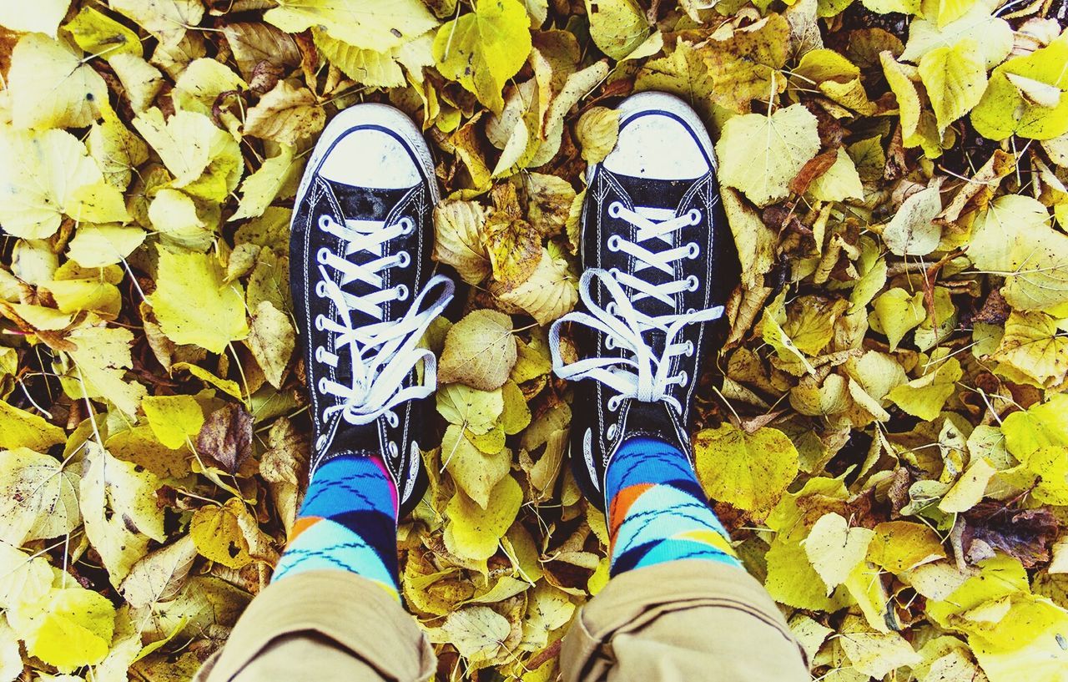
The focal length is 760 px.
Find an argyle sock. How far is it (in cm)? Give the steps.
Location: (347, 522)
Opposite edges: (330, 568), (372, 457)
Size in the image = √((372 − 330)² + (568 − 457)²) = 119 px
Physical size ≈ 7.1 cm
Depth = focal length × physical size ÷ size in the image = 760 × 7.1 ÷ 119 = 45.3 cm
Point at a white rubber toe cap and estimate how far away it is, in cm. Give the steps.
Location: (373, 149)
Opposite edges: (315, 145), (430, 155)
Size in the image = √((430 − 315)² + (155 − 145)²) = 115 px
Physical size ≈ 7.8 cm
Depth = focal length × physical size ÷ size in the image = 760 × 7.8 ÷ 115 = 51.5 cm
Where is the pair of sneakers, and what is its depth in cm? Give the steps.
Location: (406, 295)
Opposite edges: (297, 305), (717, 270)
Size in the image = √((717 − 297)² + (305 − 270)²) = 421 px
Physical size ≈ 29.6 cm
Depth = focal length × physical size ÷ size in the image = 760 × 29.6 ÷ 421 = 53.4 cm
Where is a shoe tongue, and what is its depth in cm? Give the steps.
Location: (667, 208)
Opposite edges: (655, 179), (655, 342)
Size in the image = 342 − 179 = 163 px
Physical size ≈ 11.5 cm
Depth = focal length × physical size ÷ size in the image = 760 × 11.5 ÷ 163 = 53.6 cm
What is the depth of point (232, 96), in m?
0.491
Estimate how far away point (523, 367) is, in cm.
52.6
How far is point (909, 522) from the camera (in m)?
0.537
